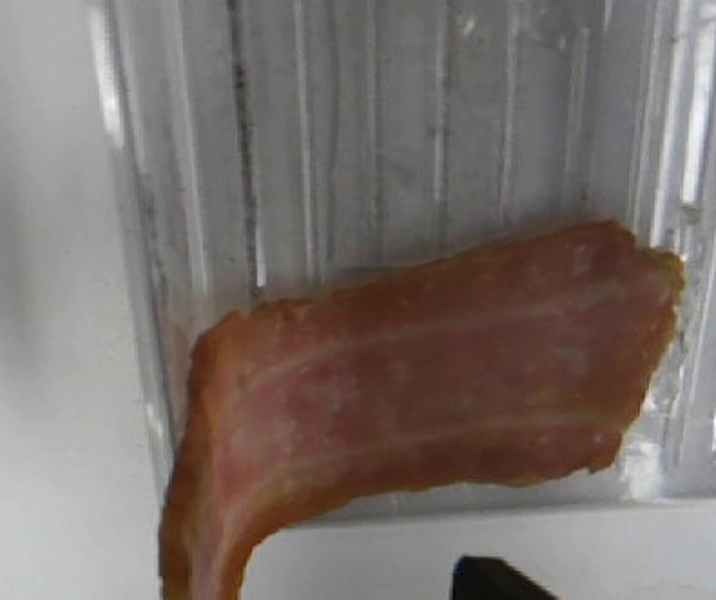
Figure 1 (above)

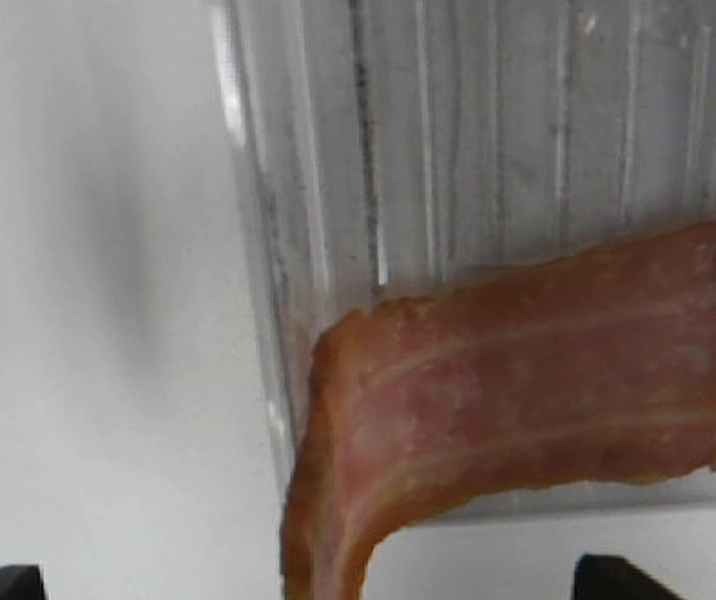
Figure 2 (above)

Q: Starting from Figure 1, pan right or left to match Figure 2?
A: left
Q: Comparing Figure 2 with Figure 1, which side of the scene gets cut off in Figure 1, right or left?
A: left
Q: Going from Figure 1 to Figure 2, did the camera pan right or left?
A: left
